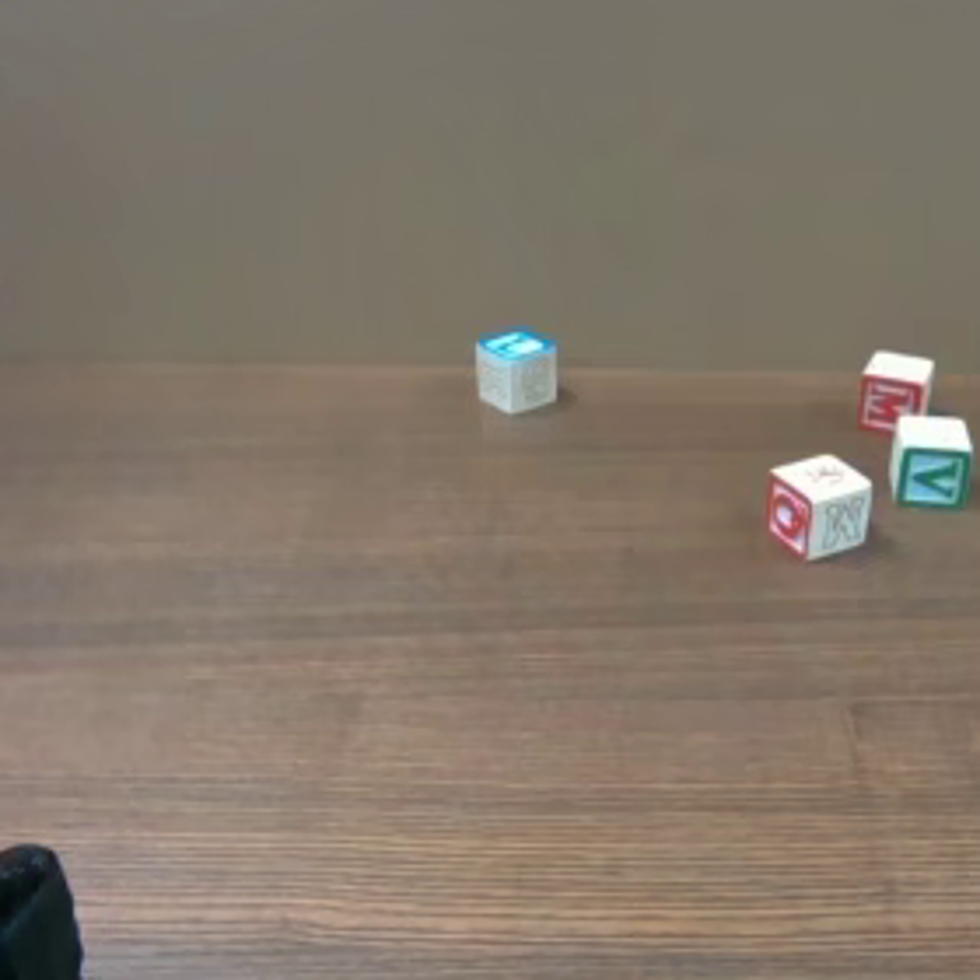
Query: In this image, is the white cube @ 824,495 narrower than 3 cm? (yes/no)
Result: No
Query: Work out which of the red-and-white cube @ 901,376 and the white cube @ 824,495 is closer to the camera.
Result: The white cube
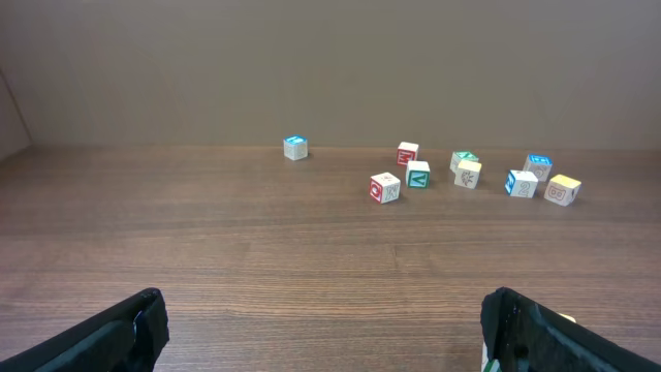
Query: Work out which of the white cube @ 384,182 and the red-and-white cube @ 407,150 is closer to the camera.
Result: The white cube
